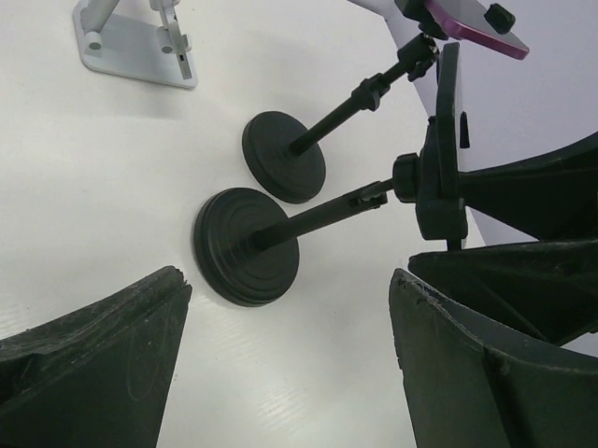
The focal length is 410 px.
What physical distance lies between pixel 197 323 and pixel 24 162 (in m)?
0.172

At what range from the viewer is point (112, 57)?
0.355 meters

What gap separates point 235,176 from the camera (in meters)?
0.410

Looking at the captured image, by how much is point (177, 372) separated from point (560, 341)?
9.79 inches

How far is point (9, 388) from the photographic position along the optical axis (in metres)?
0.060

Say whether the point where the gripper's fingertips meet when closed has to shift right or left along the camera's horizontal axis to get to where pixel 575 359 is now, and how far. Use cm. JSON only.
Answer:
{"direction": "right", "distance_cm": 5.1}

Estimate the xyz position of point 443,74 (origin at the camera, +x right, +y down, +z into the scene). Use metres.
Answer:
(0.070, -0.073, 0.197)

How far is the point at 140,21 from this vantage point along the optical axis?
0.392m

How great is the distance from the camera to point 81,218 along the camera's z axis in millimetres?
296

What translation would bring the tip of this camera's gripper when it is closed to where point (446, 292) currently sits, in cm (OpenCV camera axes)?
(8.8, 2.0, 7.8)

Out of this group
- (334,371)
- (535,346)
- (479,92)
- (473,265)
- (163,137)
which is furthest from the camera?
(479,92)

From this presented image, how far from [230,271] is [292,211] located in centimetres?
12.4

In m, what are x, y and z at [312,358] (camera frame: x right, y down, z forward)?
(0.013, 0.131, 0.390)

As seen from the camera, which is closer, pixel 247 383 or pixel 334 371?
pixel 247 383

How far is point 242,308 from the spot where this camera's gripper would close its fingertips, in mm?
221

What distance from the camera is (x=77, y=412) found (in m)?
0.078

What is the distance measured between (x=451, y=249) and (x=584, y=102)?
2.080 feet

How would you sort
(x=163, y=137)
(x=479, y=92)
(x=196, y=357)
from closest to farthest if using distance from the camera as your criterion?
(x=196, y=357) → (x=163, y=137) → (x=479, y=92)

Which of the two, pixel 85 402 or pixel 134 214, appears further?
pixel 134 214

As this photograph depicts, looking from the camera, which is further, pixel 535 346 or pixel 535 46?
pixel 535 46

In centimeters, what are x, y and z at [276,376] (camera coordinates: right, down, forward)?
(-2.0, 13.5, 35.7)

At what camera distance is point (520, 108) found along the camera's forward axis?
73.3 cm

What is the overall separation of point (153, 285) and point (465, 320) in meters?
0.086

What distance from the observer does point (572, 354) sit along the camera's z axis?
0.073 meters

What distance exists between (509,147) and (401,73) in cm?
50.4

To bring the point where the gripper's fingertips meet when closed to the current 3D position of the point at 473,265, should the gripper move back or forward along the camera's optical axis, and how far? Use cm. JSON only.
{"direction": "forward", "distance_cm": 5.8}

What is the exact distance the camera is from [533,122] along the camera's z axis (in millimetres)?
722
